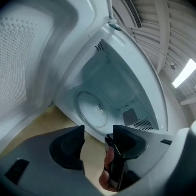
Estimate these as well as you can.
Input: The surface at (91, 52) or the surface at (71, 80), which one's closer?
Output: the surface at (91, 52)
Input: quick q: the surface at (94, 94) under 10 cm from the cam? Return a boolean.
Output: false
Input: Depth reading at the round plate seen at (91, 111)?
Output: approximately 23.8 cm
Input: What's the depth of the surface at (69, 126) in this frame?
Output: approximately 17.1 cm
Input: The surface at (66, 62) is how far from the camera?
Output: approximately 7.3 cm
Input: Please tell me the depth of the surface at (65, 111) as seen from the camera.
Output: approximately 16.3 cm
